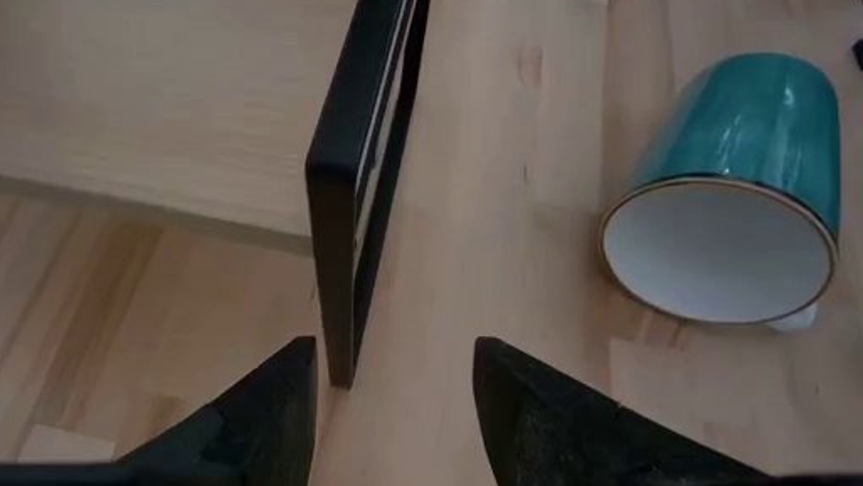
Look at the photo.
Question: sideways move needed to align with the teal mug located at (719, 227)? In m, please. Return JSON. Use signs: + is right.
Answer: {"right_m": 0.154}

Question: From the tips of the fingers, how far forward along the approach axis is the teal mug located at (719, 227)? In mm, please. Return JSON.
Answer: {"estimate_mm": 142}

